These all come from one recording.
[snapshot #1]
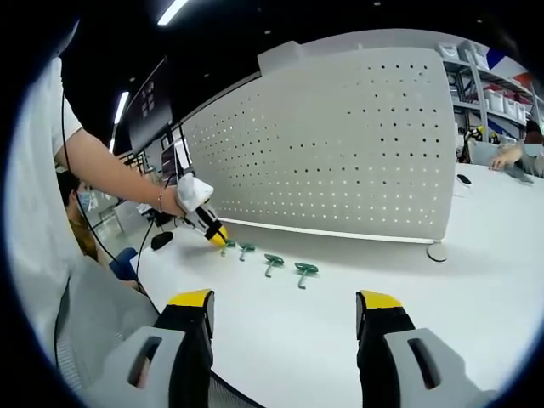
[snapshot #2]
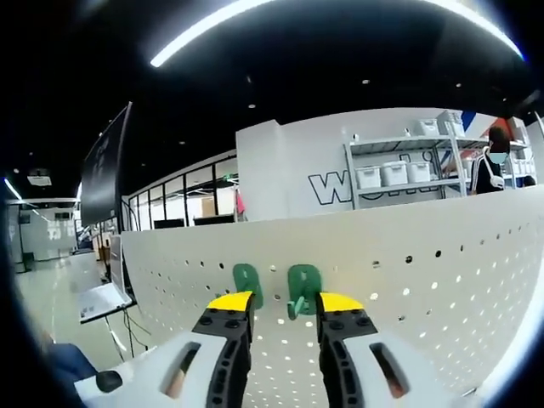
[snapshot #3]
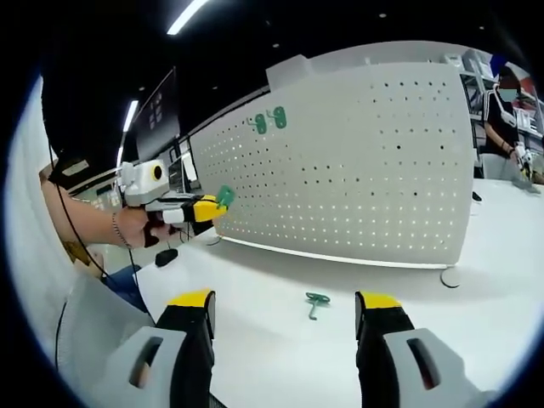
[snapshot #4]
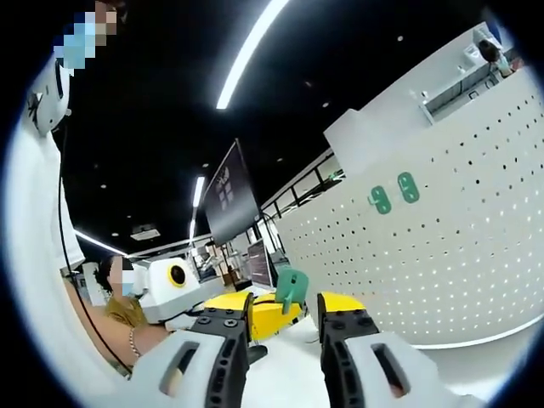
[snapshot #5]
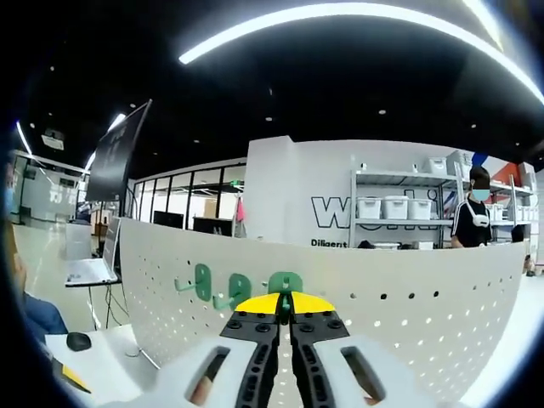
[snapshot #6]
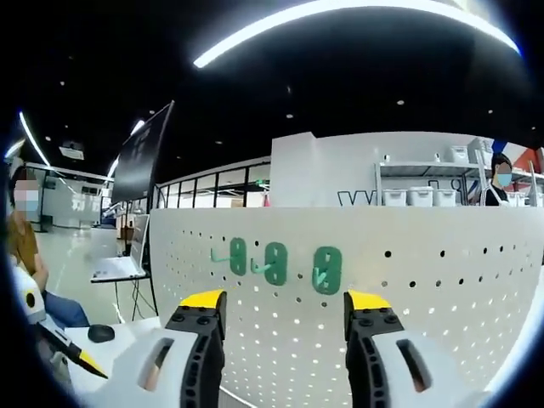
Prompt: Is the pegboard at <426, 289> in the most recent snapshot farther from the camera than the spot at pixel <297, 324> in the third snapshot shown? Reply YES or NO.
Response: NO.

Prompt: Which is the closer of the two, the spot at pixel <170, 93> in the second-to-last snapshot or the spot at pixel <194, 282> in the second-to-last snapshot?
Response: The spot at pixel <194, 282> in the second-to-last snapshot.

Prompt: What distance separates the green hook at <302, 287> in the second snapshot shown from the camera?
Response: 126 millimetres.

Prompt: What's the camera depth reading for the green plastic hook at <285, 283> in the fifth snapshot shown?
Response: 118 millimetres.

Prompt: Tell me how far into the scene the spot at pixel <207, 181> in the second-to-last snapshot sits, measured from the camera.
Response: 3998 millimetres.

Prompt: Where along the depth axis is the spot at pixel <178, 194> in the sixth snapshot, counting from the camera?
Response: 5106 millimetres.

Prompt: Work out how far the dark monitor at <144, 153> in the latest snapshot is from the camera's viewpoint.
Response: 504 millimetres.

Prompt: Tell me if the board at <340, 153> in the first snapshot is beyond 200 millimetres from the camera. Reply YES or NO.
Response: YES.

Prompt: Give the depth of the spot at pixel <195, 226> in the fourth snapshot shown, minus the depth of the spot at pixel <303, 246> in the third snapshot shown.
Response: 4559 millimetres.

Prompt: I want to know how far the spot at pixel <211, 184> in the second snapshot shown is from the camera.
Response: 3786 millimetres.

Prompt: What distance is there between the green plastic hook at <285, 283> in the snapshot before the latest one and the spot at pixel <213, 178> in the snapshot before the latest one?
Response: 4212 millimetres.

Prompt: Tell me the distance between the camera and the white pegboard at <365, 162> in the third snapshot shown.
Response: 269 millimetres.

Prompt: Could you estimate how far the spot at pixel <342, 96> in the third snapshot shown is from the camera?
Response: 243 millimetres.

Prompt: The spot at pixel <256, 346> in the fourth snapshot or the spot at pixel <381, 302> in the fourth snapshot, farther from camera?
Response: The spot at pixel <256, 346> in the fourth snapshot.

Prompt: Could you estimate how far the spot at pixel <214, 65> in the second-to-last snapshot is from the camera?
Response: 1482 millimetres.

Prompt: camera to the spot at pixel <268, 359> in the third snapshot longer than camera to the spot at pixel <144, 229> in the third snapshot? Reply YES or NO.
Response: NO.

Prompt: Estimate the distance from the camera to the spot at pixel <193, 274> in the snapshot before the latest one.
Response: 184 millimetres.

